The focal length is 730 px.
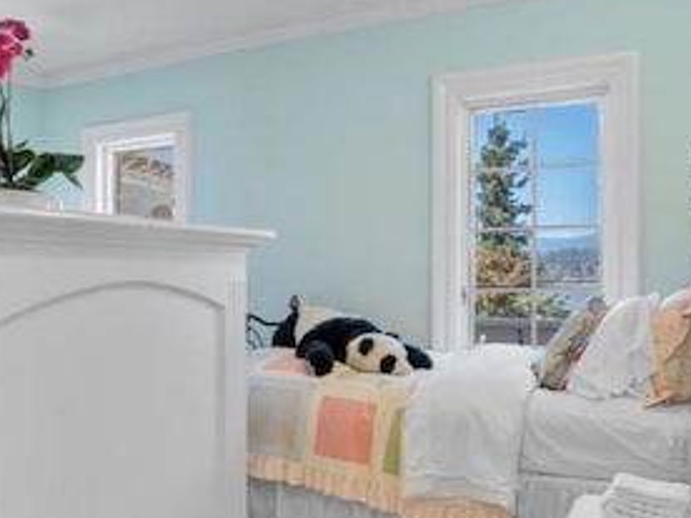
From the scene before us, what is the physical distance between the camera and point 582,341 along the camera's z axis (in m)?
2.85

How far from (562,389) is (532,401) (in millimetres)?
179

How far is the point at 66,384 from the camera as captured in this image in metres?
1.79

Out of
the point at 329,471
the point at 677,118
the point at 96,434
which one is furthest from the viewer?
the point at 677,118

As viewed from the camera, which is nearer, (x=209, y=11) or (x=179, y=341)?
(x=179, y=341)

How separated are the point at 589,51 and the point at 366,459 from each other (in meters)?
2.22

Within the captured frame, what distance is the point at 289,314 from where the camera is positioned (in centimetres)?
423

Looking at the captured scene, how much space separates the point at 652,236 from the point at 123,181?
3.50m

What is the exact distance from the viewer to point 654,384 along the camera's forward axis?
2.62m

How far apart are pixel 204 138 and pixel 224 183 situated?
33 centimetres

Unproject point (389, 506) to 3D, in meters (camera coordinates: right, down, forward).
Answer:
(0.15, 0.90, 2.66)

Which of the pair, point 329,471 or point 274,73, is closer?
point 329,471

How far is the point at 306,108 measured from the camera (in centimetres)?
431

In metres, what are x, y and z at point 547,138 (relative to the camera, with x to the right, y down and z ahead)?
(1.00, -0.61, 3.88)

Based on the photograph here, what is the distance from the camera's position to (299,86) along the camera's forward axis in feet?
14.2

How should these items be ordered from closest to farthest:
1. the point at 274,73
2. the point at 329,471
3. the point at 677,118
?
the point at 329,471 < the point at 677,118 < the point at 274,73

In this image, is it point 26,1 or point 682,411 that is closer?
point 682,411

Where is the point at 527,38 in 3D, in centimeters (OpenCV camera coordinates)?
(88, -109, 377)

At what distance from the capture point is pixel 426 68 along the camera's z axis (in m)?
3.99

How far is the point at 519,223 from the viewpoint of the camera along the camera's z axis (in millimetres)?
3913

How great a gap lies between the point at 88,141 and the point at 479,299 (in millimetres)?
2999

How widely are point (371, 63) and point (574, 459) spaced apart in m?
2.47

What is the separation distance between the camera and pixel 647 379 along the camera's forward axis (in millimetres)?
2659
